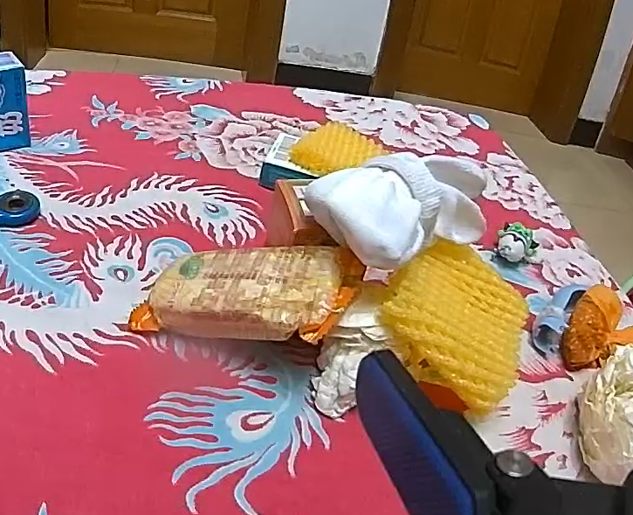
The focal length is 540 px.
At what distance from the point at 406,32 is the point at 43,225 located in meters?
1.77

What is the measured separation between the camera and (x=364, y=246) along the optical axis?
0.22 meters

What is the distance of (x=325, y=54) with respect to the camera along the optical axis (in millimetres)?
1794

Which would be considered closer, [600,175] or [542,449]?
[542,449]

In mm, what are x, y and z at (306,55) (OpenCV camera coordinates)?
(-14, -694, 1786)

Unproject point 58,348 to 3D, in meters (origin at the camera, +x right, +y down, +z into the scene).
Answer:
(-0.116, 0.044, 0.223)

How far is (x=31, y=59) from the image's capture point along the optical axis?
1.66 metres

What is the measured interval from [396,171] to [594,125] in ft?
7.74

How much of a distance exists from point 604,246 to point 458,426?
176.2 cm

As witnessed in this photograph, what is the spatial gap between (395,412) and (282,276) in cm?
13.5

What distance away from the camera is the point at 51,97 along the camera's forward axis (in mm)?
406

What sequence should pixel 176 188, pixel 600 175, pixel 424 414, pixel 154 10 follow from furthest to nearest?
pixel 600 175 > pixel 154 10 > pixel 176 188 > pixel 424 414

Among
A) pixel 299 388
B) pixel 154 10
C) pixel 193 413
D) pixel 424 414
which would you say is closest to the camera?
pixel 424 414

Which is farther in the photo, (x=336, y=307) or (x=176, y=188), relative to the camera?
(x=176, y=188)

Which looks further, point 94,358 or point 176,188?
point 176,188

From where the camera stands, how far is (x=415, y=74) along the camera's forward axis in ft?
6.93

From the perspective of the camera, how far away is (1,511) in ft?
0.52

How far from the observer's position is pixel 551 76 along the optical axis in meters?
2.14

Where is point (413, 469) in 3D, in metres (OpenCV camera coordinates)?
(0.020, 0.039, 0.094)

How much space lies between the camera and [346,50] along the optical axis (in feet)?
5.88

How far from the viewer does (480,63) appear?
6.992 feet

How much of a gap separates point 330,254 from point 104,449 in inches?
4.99

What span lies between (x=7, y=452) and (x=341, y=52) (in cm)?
181.5
